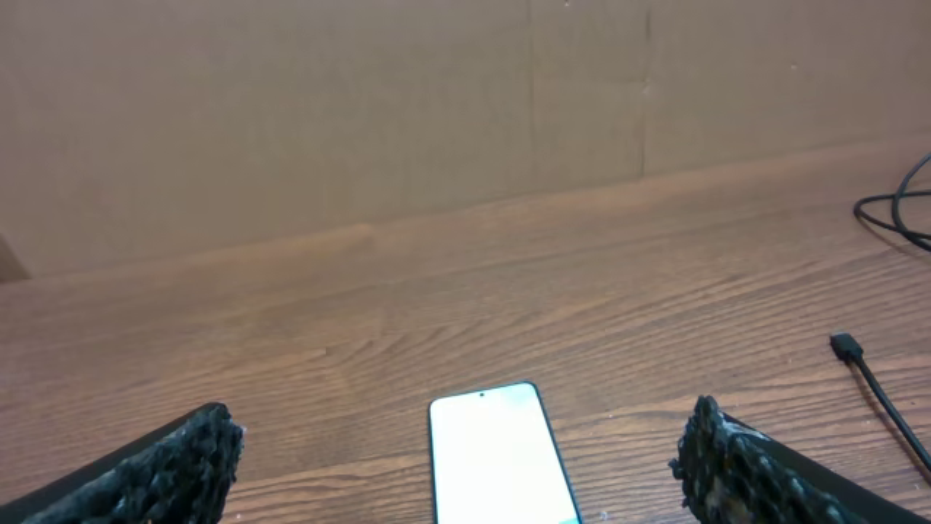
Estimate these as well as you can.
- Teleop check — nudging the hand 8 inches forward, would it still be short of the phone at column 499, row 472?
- nope
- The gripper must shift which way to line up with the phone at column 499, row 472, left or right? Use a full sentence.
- From the hand's current position, the phone at column 499, row 472 is to the right.
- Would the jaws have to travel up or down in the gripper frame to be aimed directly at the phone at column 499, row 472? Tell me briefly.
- Go down.
